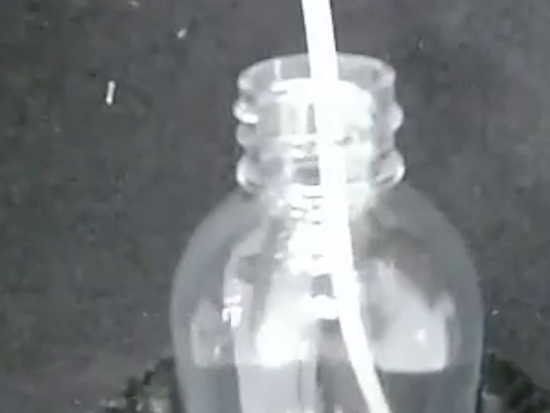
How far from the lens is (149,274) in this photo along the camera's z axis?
13.8 centimetres

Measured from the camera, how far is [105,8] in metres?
0.123

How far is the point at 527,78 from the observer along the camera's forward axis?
12.0 cm

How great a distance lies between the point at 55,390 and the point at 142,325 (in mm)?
21

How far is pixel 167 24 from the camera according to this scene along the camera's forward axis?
0.404 ft

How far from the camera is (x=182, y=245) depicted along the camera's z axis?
0.135 m

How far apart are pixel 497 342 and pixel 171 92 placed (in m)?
0.066

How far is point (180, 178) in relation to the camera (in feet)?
0.431

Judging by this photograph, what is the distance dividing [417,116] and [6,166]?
0.064 metres

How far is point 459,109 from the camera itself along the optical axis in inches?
4.83

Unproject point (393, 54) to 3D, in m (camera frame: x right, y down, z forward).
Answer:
(0.017, -0.022, 0.121)

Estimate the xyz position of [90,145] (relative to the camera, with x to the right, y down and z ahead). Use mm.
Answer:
(-28, -9, 131)

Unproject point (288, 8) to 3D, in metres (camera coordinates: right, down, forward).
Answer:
(0.002, -0.028, 0.121)

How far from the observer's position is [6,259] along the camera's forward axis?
13.9cm

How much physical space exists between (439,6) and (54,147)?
0.202 ft

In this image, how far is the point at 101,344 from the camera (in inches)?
5.65

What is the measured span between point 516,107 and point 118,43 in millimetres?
59

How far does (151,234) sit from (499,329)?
2.33 inches
